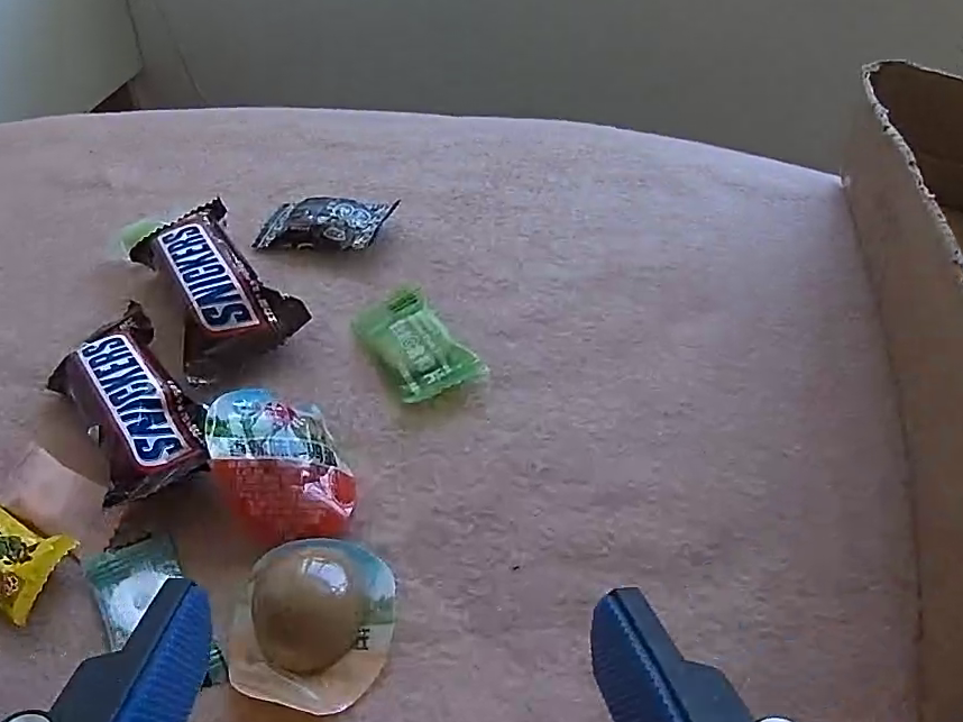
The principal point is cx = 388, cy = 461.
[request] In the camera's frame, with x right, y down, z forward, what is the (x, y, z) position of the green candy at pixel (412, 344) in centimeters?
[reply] (0.5, -2.1, 20.1)
